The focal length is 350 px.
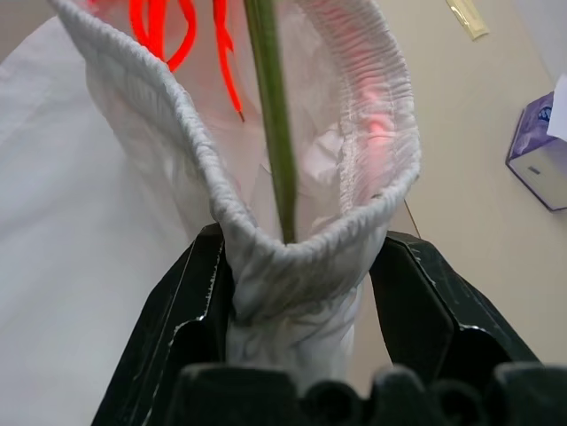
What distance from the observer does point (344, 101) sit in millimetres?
107

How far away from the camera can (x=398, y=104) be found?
3.86 inches

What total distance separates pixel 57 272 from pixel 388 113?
181 millimetres

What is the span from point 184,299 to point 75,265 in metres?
0.160

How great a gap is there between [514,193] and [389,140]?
39.9cm

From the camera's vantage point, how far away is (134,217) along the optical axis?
21.1 centimetres

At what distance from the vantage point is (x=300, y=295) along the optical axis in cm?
6.6

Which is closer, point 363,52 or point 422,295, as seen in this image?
point 422,295

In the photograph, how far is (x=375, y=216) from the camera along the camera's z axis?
0.064 metres

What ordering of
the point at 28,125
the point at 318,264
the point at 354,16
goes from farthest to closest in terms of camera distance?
the point at 28,125 → the point at 354,16 → the point at 318,264

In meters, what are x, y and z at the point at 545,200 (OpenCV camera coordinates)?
(0.320, -0.012, 0.416)

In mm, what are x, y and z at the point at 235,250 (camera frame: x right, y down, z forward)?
(-8, 7, 63)

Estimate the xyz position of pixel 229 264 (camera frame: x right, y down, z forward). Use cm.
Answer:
(-0.9, 1.0, 6.7)

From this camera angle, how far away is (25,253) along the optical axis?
17.9cm

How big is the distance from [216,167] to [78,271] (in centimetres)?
16.4

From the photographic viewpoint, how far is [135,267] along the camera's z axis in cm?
20.3

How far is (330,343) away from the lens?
7.7cm

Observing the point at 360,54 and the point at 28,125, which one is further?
the point at 28,125

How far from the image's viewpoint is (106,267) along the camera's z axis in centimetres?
19.6

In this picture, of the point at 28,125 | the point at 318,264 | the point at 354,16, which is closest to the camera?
the point at 318,264

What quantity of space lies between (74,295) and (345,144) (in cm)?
16.4

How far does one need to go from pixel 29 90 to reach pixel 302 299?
0.726ft

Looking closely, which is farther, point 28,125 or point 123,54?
point 28,125
